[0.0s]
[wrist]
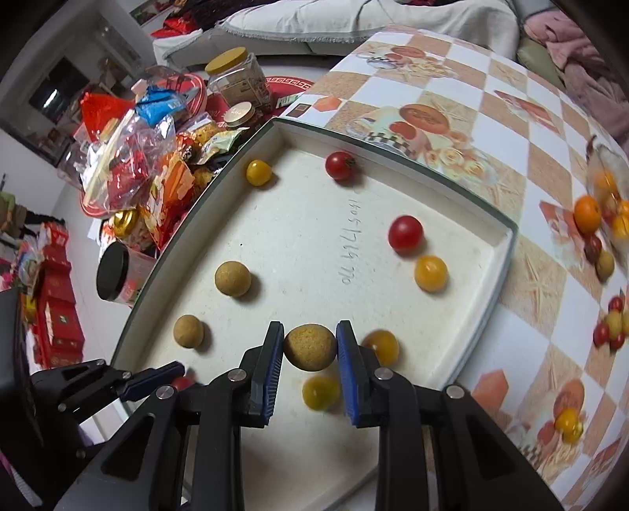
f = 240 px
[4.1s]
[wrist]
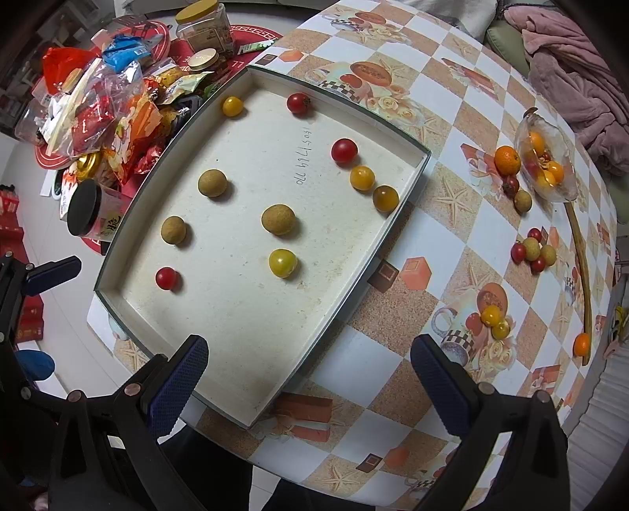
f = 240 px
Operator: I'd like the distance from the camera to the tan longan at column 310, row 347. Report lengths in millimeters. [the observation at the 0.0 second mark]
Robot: 109
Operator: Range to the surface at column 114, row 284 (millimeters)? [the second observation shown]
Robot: 203
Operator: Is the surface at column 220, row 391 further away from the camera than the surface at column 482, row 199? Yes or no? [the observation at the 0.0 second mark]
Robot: No
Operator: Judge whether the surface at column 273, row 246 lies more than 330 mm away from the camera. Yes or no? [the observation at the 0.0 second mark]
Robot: No
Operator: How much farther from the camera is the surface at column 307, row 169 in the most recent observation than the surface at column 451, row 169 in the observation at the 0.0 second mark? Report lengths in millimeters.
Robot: 43
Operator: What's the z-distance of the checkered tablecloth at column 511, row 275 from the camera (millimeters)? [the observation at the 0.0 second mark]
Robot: 131
